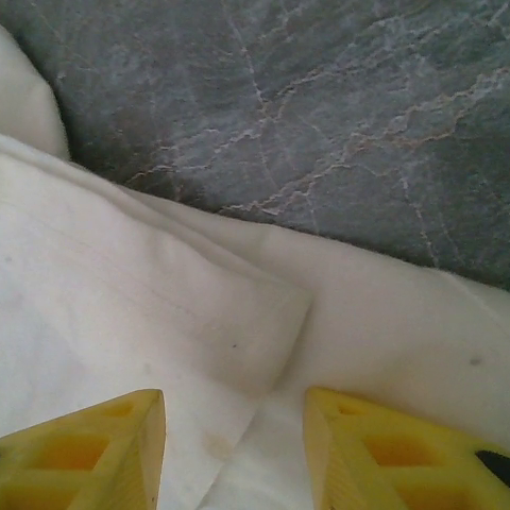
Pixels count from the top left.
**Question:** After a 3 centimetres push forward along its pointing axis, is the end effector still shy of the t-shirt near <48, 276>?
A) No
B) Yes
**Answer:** B)

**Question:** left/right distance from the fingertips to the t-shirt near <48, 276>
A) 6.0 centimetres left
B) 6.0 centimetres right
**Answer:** A)

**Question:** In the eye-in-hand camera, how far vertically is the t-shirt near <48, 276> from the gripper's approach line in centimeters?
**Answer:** 0.6 centimetres up.

